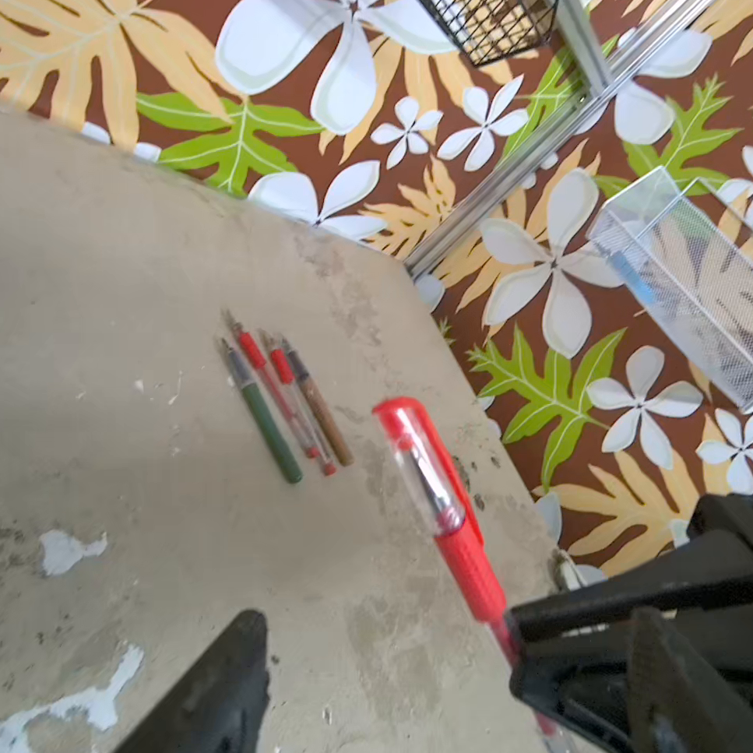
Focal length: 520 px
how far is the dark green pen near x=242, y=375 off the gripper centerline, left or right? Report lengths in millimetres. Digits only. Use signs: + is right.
-161
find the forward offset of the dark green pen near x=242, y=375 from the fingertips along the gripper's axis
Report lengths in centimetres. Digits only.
29.3
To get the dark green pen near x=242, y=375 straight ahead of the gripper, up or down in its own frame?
down
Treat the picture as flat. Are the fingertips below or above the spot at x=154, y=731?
above
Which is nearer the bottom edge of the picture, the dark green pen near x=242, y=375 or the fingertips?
the fingertips
